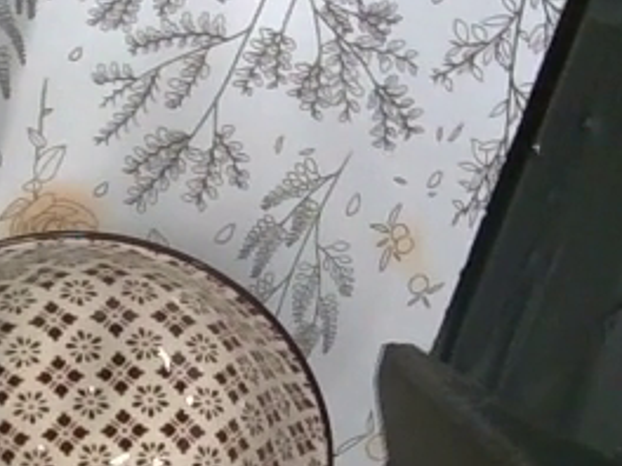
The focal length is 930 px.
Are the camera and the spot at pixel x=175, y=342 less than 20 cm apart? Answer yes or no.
No.
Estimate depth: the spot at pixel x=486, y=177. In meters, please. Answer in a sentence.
Relative to the camera, the spot at pixel x=486, y=177 sits at a depth of 0.268 m.
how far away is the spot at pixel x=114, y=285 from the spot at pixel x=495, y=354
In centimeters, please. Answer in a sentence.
The Euclidean distance from the spot at pixel x=495, y=354 to the spot at pixel x=114, y=285 measures 11.5 cm.
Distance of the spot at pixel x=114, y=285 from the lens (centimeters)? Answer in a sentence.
The camera sees the spot at pixel x=114, y=285 at a depth of 24.3 cm.
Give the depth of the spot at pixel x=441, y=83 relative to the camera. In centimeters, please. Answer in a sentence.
Measured from the camera, the spot at pixel x=441, y=83 is 25.9 cm away.
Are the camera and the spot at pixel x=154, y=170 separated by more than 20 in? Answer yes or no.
No.
